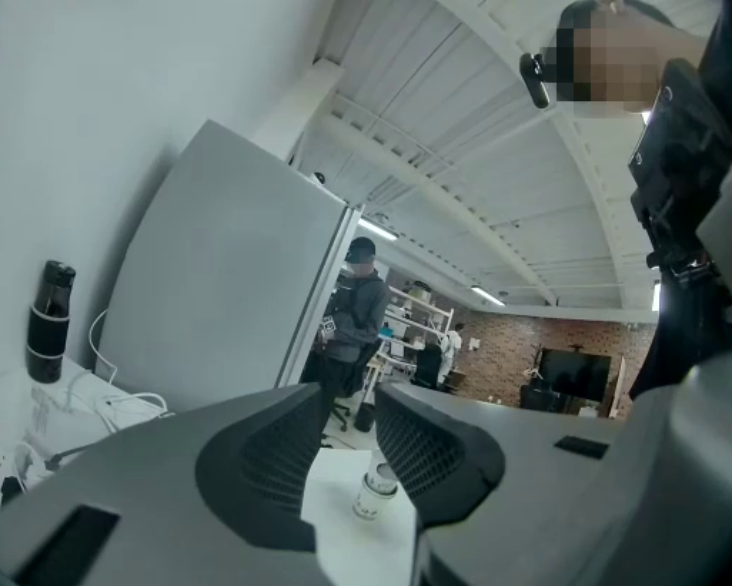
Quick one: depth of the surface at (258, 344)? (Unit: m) 0.565 meters
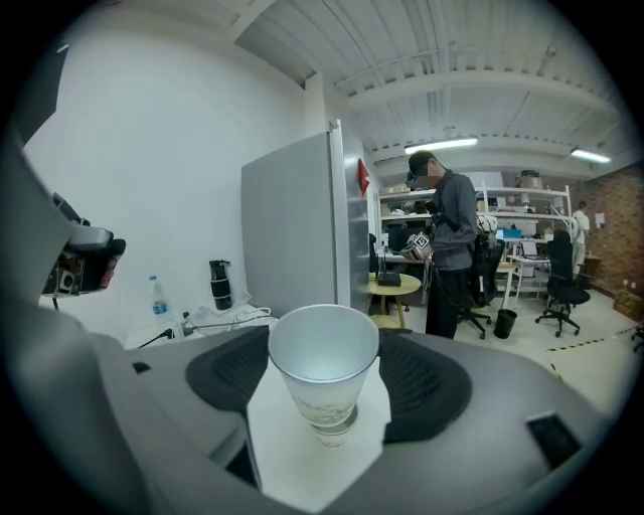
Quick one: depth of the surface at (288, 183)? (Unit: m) 0.587 meters
